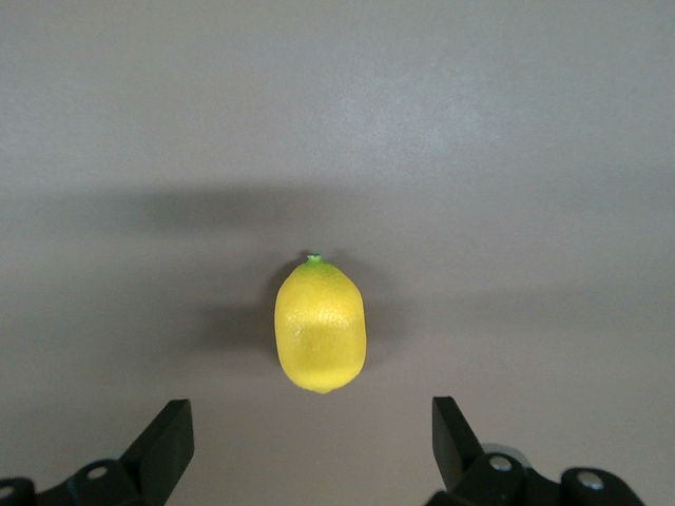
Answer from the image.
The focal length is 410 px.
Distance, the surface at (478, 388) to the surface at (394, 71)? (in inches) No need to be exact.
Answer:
9 in
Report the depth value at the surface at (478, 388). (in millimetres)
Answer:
316 mm
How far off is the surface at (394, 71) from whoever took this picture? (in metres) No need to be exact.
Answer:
0.26 m
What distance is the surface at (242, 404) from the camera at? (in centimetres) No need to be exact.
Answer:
32 cm
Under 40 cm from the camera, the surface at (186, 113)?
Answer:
yes
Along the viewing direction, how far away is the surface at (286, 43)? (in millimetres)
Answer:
258 mm
